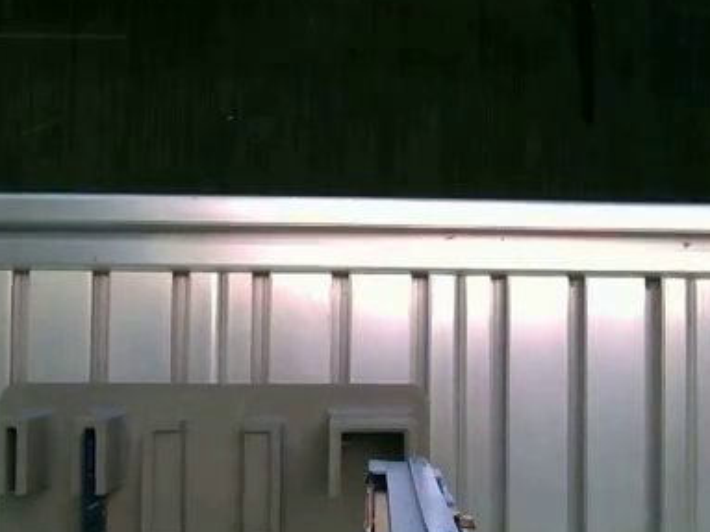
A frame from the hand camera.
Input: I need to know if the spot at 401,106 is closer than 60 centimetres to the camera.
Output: No.
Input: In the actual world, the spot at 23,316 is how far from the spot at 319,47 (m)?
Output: ~0.930 metres.
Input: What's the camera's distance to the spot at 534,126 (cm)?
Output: ~120.5 centimetres.
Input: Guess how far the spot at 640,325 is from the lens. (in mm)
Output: ~369 millimetres.
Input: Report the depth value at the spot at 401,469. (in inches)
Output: ~9.1 inches.
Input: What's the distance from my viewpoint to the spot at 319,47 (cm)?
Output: ~121.0 centimetres.
